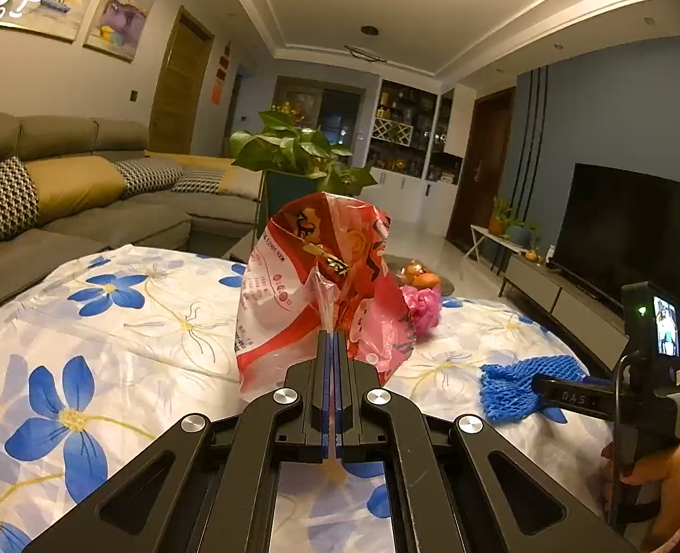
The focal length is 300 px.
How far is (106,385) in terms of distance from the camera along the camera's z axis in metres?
0.146

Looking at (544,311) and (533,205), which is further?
(533,205)

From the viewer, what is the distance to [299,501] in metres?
0.132

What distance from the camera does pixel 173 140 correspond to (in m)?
2.463

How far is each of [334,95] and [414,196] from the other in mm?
2154

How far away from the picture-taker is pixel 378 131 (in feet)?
14.339

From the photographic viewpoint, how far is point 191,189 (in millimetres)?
1719

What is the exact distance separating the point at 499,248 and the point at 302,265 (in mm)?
3108

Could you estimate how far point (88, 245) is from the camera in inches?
26.86

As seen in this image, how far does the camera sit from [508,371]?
239 millimetres

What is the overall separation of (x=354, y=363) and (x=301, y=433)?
0.037m

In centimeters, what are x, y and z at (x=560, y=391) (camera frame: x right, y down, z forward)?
(16.8, 8.9, 16.5)

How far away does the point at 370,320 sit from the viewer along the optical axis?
0.142 m

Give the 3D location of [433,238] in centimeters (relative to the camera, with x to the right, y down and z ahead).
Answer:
(127.0, -50.8, 385.2)

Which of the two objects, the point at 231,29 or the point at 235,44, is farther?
the point at 235,44

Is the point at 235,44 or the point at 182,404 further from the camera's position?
the point at 235,44

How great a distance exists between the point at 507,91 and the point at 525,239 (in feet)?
6.883

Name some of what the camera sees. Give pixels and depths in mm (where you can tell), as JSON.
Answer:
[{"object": "net", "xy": [519, 384]}, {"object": "sofa", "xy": [70, 210]}, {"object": "flowered tablecloth", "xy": [94, 346], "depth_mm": 166}]
